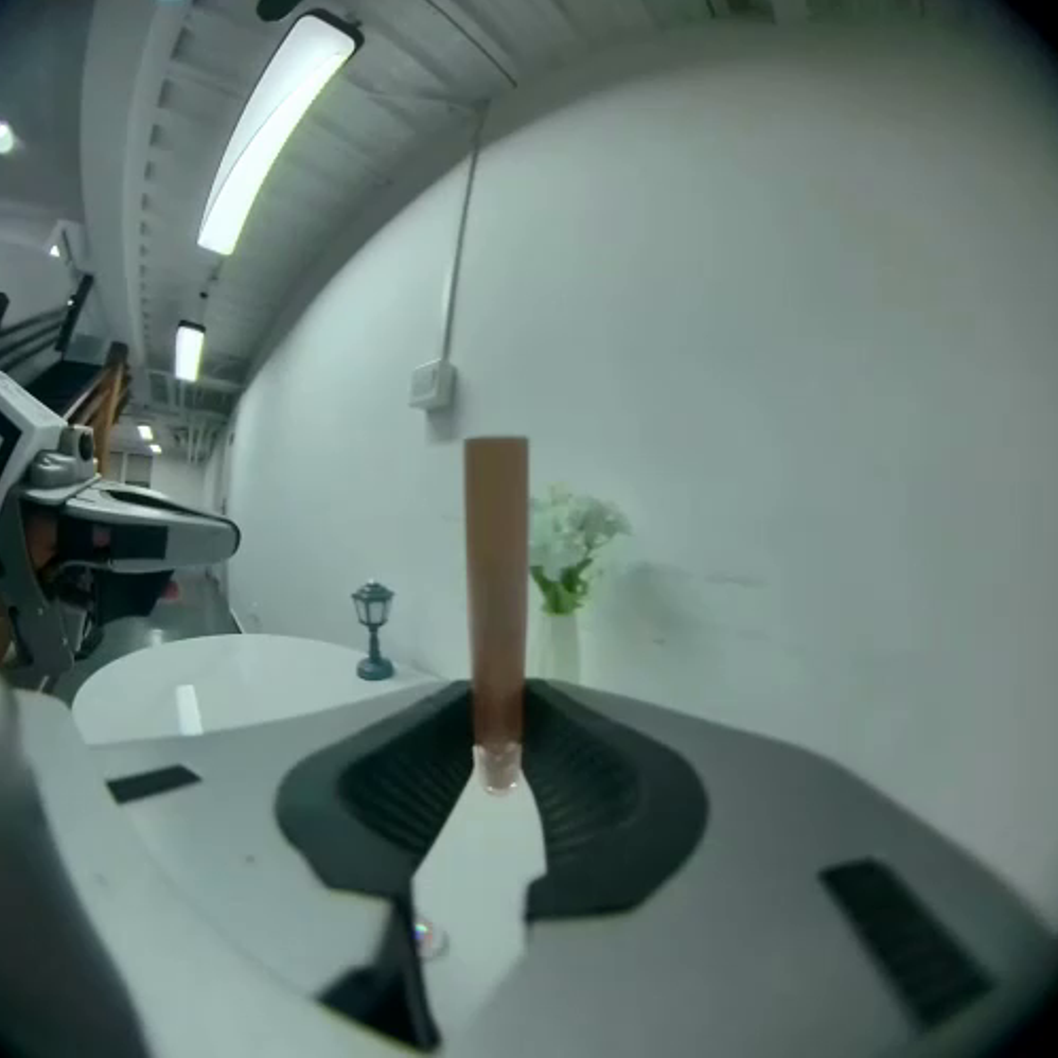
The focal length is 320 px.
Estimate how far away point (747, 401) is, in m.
0.301
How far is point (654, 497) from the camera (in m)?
0.367
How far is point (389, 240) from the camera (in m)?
0.868
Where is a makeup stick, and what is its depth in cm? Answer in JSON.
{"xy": [495, 586], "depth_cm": 8.7}
